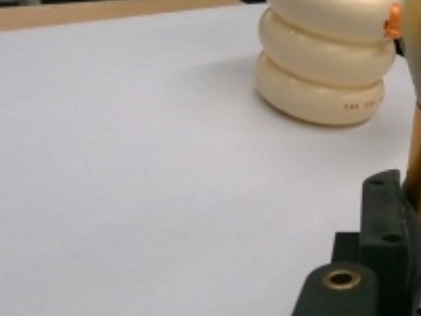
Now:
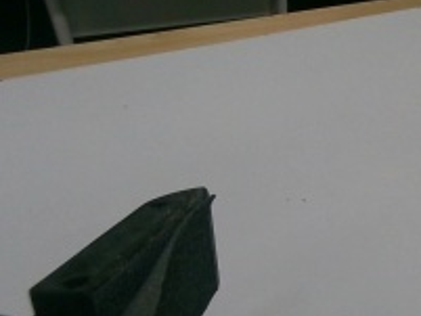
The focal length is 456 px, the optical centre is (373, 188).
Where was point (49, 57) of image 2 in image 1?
out of view
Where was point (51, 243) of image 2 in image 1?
out of view
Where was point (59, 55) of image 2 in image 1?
out of view
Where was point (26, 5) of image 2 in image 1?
out of view
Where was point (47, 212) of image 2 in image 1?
out of view
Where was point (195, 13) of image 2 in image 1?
out of view
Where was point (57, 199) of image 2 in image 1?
out of view
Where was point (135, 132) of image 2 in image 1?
out of view
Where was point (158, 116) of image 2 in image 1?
out of view
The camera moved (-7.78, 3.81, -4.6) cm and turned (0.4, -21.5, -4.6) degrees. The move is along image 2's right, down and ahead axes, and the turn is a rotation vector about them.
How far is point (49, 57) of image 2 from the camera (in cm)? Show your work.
Same point in image 1: out of view, so can't triangulate
Depth by eye ≈ 38.3 cm
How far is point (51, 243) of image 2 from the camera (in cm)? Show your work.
Same point in image 1: out of view, so can't triangulate
Depth by eye ≈ 19.9 cm
